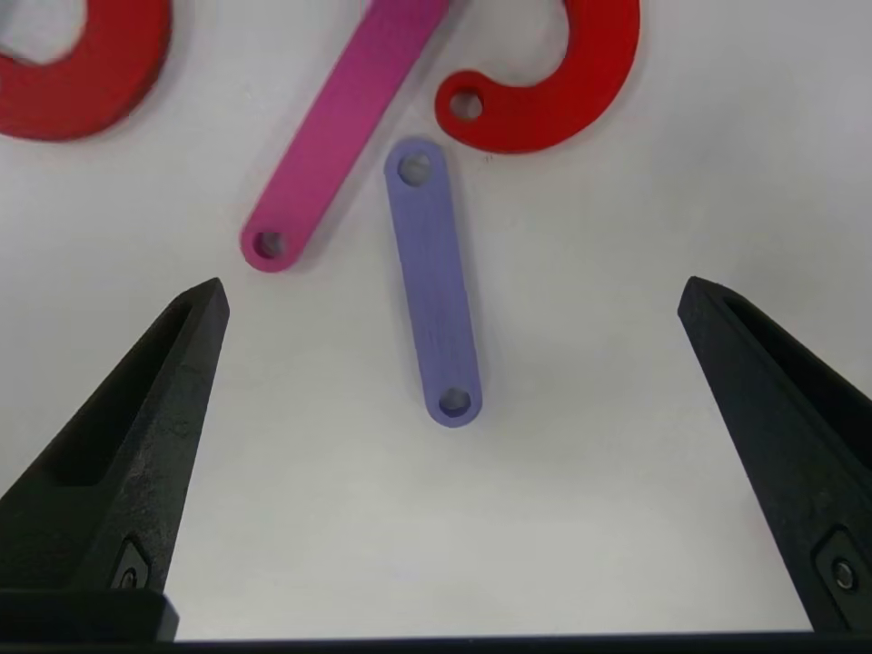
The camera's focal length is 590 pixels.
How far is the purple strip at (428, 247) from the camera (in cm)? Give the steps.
Physical size ≈ 8.9 cm
Opposite edges: (411, 138), (456, 427)
Size in the image = √((456 − 411)² + (427 − 138)²) = 292 px
Depth = focal length × physical size / size in the image = 590 × 8.9 / 292 = 18.0 cm
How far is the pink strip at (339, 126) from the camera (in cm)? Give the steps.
Physical size ≈ 1.9 cm
Opposite edges: (309, 108), (367, 143)
Size in the image = √((367 − 309)² + (143 − 108)²) = 68 px
Depth = focal length × physical size / size in the image = 590 × 1.9 / 68 = 16.5 cm
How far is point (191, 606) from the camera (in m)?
0.197
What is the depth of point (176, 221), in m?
0.175
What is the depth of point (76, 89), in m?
0.160
